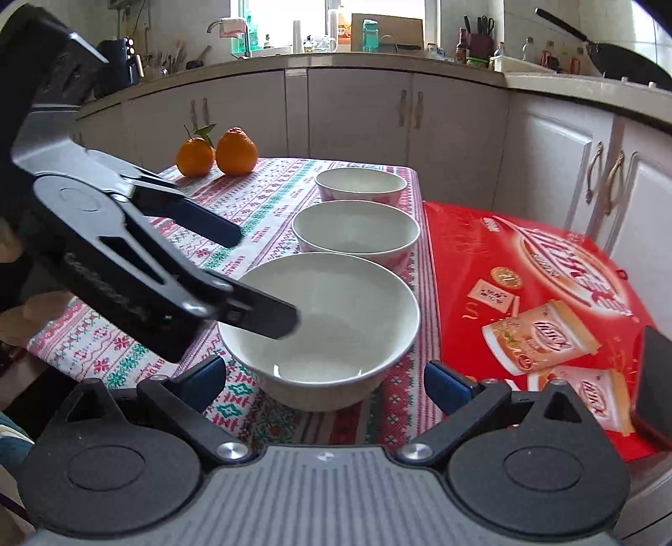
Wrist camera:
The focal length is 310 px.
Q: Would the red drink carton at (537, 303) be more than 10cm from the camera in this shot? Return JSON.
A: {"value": true}
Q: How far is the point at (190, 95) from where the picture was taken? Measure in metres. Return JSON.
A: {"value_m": 1.013}
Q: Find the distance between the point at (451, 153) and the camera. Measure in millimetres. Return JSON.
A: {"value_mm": 1034}
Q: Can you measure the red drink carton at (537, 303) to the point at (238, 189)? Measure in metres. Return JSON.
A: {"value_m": 0.459}
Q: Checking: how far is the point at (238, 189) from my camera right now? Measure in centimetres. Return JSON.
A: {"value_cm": 48.5}
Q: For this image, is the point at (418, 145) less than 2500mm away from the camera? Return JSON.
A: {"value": true}
